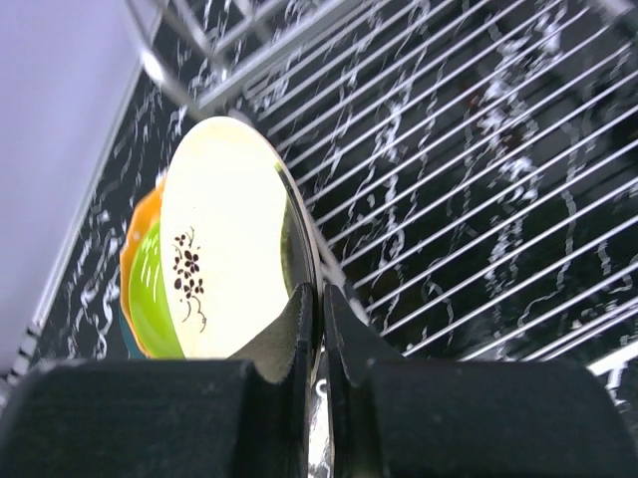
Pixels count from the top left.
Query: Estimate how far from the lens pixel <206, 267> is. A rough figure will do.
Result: 22 cm
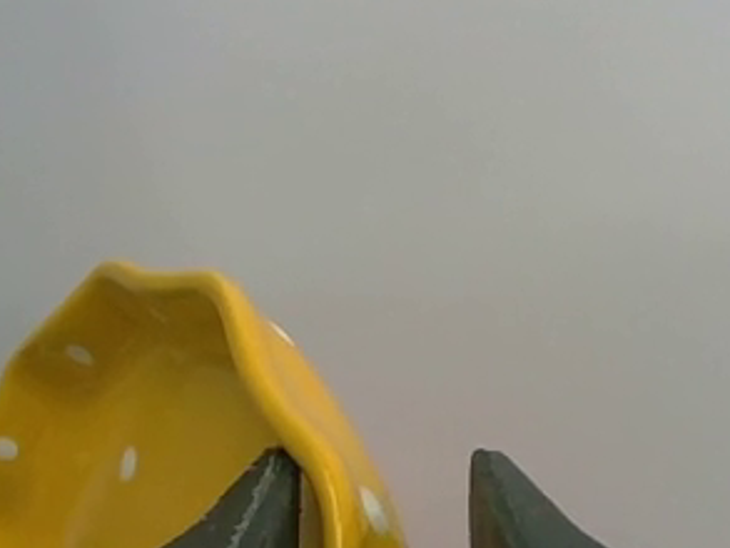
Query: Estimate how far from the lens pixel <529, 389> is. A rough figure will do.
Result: 35 cm
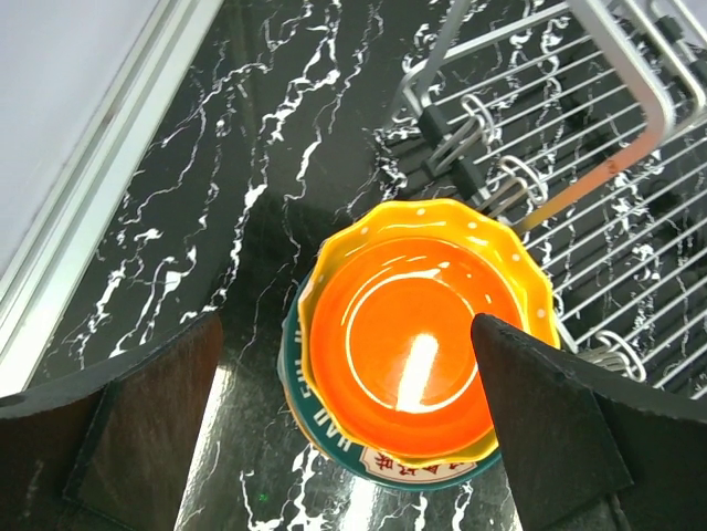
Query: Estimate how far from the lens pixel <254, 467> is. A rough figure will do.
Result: 36 cm
